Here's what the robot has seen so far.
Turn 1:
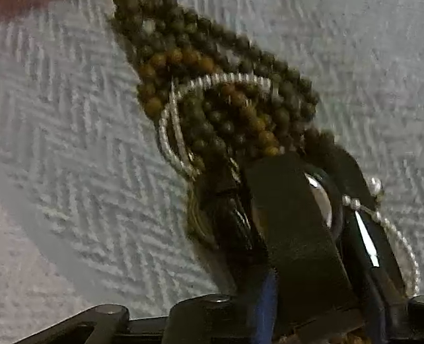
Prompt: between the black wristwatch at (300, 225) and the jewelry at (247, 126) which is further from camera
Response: the jewelry

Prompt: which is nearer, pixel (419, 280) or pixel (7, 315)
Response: pixel (7, 315)

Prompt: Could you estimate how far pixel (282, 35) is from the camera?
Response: 26.2 centimetres

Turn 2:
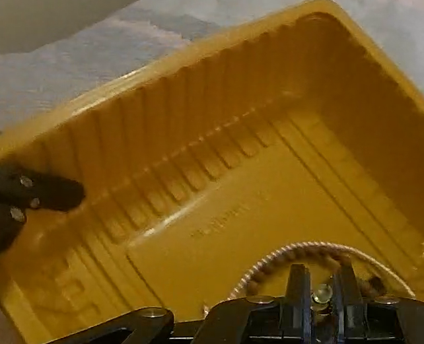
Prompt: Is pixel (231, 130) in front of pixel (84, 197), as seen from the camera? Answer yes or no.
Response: no

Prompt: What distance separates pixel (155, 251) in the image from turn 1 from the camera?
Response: 17.9 centimetres

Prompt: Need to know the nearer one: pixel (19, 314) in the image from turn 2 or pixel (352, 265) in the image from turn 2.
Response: pixel (19, 314) in the image from turn 2

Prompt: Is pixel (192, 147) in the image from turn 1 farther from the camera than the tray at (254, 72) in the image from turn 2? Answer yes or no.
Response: no

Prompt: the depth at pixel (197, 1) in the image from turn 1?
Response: 26.5 centimetres

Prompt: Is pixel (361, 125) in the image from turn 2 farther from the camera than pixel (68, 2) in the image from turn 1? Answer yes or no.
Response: yes

